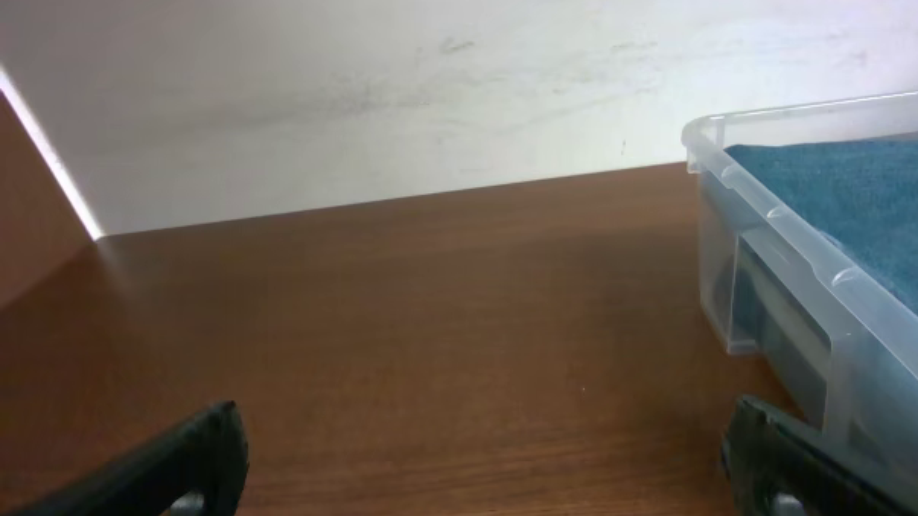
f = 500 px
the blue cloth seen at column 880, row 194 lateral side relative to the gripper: Right
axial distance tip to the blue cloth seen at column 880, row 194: 8 in
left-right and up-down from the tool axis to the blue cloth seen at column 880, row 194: 9 in to the right, 1 in down
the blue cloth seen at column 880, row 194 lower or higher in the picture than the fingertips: Higher
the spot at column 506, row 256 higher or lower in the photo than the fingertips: Higher
